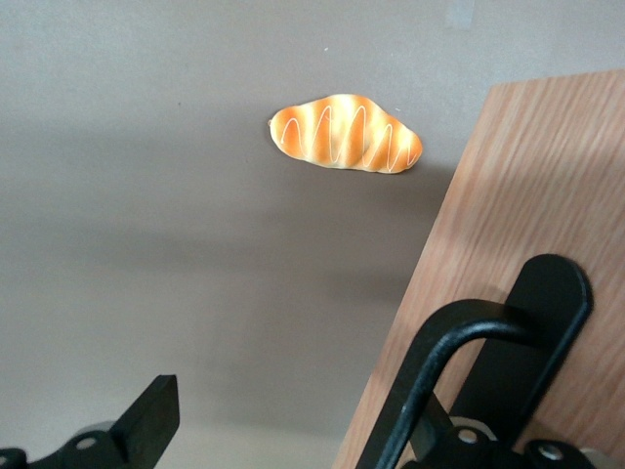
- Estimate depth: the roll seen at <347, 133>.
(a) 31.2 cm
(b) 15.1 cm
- a
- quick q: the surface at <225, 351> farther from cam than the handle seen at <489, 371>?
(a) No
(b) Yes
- b
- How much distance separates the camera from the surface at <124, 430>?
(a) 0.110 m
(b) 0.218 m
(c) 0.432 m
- a
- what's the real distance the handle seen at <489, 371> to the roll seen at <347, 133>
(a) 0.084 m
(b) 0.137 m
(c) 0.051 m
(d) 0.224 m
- d
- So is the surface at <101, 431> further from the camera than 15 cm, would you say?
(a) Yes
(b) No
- b
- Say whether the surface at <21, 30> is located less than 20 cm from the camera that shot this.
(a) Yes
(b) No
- b
